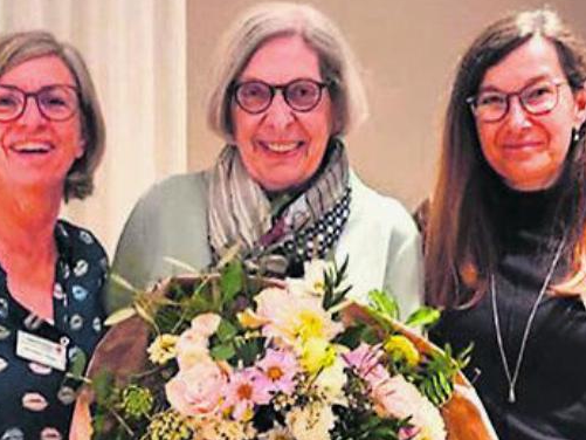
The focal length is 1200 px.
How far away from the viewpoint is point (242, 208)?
1.54 meters

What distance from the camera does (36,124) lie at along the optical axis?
1.44 metres

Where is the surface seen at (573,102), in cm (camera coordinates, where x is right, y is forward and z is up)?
(40, 170, 17)

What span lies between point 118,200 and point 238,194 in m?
0.59

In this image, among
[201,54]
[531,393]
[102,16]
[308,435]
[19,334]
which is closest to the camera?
[308,435]

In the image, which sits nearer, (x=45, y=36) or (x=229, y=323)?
(x=229, y=323)

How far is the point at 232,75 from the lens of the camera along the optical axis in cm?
153

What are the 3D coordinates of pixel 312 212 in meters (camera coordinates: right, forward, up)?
(0.03, 1.55, 0.01)

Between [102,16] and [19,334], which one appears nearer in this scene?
[19,334]

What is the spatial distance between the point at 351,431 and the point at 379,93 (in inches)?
59.5

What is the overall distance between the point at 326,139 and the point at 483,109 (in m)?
0.27

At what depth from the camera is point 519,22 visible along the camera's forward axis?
5.64 feet

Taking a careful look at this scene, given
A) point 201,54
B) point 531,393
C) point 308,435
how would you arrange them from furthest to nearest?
1. point 201,54
2. point 531,393
3. point 308,435

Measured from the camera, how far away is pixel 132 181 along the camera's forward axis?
6.98ft

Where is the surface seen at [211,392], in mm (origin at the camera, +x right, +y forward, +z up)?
(-80, 1174, -168)

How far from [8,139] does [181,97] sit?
2.62 feet

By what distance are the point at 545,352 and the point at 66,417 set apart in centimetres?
66

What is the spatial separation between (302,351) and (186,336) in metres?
0.12

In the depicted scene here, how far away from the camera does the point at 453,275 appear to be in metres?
1.71

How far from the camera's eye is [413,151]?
2658mm

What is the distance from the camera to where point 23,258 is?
1.48 m

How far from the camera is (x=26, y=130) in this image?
1.44 metres

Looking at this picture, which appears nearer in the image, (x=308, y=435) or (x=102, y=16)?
(x=308, y=435)
